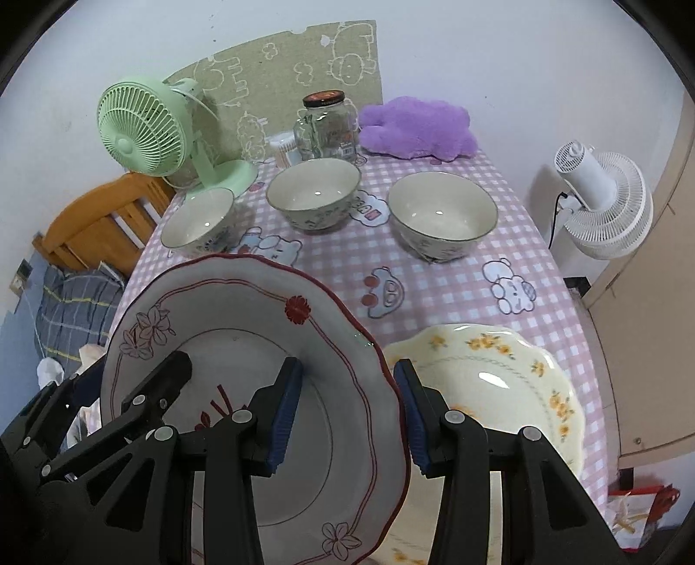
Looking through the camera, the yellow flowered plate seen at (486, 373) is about 0.206 meters away.
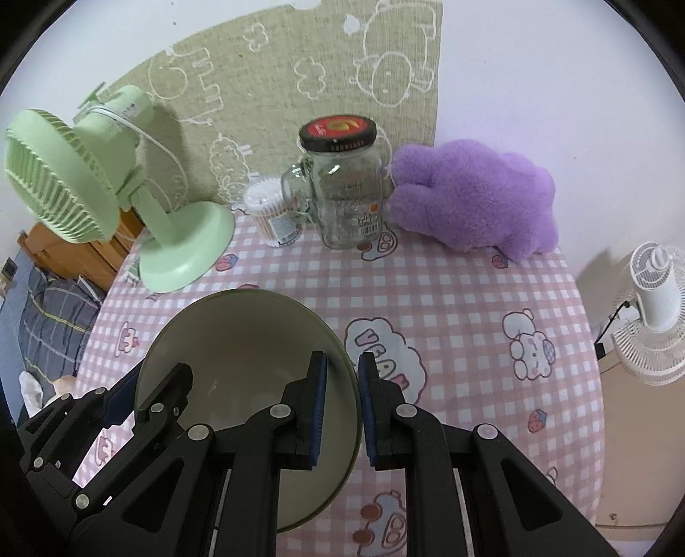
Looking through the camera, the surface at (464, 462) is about 0.064 meters away.
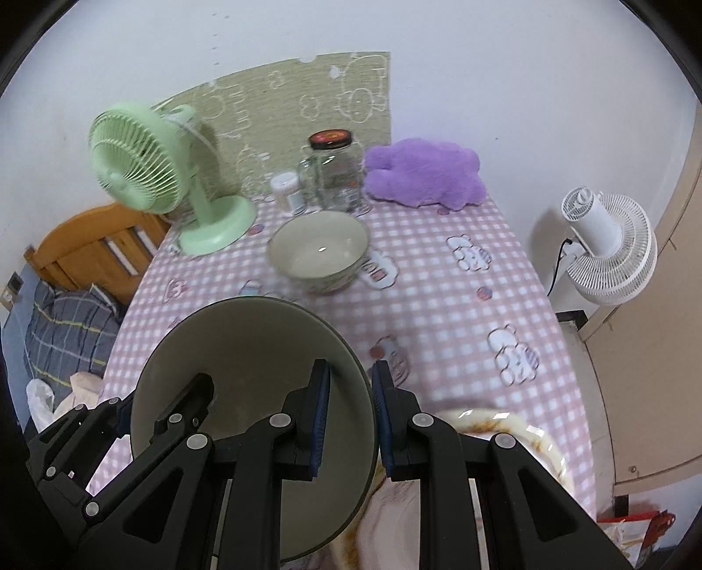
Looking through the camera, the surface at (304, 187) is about 0.438 meters away.
